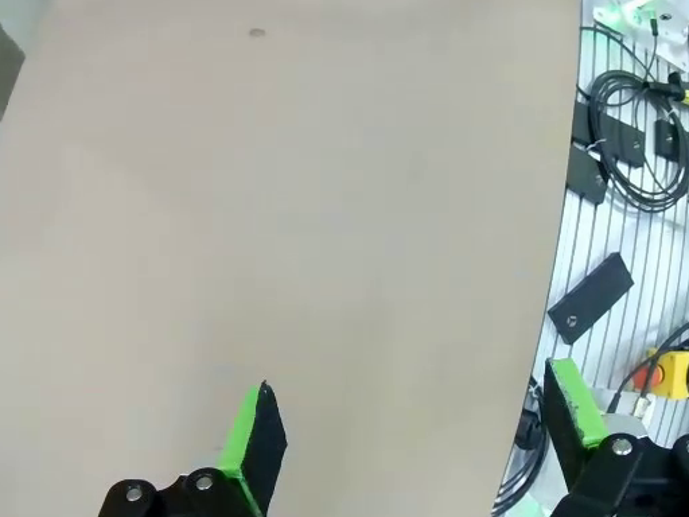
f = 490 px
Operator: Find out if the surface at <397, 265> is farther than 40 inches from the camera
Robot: No.
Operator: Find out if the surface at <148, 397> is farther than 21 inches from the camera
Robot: No.
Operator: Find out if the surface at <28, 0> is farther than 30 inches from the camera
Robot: Yes.
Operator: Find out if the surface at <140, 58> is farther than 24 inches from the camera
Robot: No.
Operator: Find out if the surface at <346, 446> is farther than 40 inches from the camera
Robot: No.
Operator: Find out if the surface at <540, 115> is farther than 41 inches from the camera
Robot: No.
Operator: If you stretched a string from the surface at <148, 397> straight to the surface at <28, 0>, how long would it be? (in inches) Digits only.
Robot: 58
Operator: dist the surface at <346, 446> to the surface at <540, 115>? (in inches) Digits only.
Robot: 16
